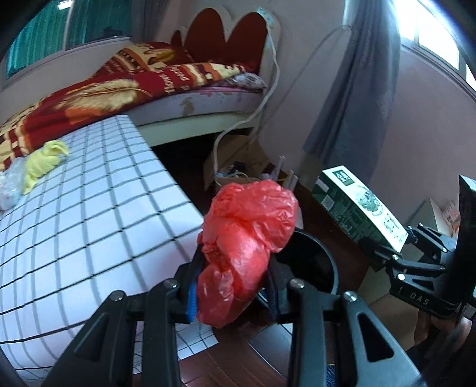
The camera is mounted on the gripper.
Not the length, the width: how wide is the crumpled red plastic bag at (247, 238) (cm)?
About 4 centimetres across.

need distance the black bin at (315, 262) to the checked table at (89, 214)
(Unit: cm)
I'd say 52 centimetres.

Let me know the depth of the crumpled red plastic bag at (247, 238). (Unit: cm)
About 9 centimetres from the camera.

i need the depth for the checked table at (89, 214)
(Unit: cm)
I'd say 17 centimetres.

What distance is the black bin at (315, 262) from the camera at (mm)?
Close to 457 millimetres.

